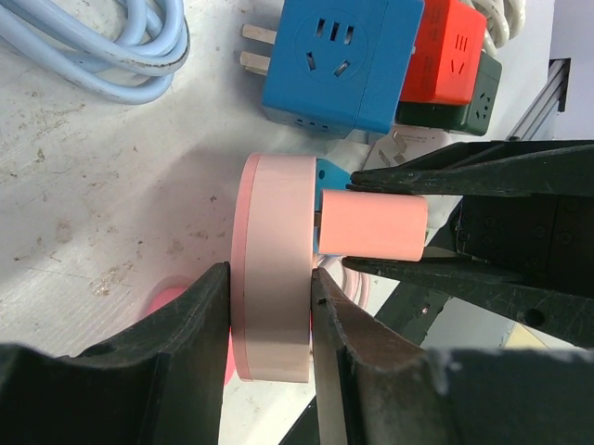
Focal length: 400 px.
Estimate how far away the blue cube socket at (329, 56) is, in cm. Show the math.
Real size: about 5.7 cm
Edge pixels: (275, 43), (404, 74)
Size in the image = sqrt((404 - 275)^2 + (74 - 43)^2) = 133 px
Distance from the camera = focal length * real size / size in the image = 400 * 5.7 / 133 = 17.1 cm
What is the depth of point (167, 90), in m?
0.183
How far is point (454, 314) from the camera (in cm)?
57.4
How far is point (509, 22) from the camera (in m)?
0.321
